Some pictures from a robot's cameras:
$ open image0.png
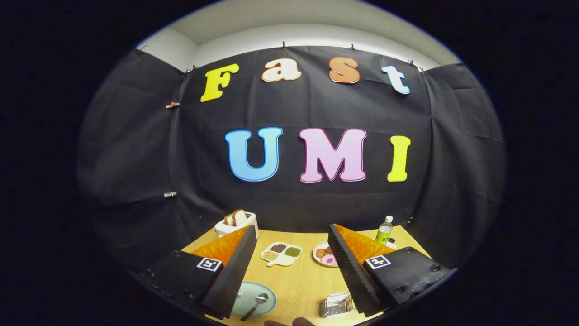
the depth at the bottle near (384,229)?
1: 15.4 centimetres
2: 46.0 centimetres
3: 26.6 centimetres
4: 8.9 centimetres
2

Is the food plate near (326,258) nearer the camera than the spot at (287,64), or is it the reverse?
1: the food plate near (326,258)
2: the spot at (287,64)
1

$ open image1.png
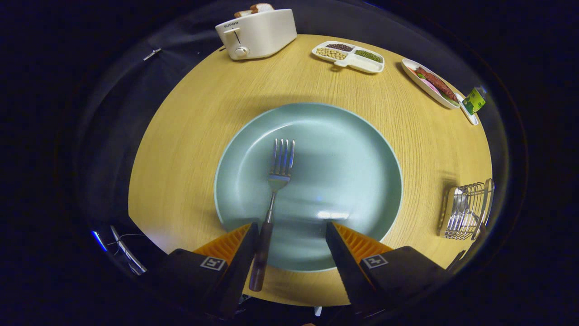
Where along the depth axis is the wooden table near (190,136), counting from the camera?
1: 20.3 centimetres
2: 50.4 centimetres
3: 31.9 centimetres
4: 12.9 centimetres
1

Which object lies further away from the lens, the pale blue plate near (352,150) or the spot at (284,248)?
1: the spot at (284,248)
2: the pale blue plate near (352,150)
2

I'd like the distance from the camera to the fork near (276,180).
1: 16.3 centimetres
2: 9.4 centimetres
1

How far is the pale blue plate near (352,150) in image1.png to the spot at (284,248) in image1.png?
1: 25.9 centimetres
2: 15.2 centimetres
2

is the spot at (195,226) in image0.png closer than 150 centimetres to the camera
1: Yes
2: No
1

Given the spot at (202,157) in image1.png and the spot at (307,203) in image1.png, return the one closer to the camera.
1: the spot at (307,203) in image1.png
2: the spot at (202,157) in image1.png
1

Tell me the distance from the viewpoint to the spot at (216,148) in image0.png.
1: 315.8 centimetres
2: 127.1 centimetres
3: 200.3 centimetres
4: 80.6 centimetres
4

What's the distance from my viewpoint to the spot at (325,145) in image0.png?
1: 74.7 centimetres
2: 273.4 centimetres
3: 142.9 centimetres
1

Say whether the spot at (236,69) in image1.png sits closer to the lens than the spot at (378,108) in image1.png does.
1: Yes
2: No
2

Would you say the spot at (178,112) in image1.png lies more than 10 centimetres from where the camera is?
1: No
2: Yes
2

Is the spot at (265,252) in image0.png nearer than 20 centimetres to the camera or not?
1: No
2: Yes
1

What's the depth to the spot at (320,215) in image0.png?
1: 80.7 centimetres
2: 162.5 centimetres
1

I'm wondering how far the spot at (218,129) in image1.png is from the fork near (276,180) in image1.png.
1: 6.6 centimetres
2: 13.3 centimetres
2

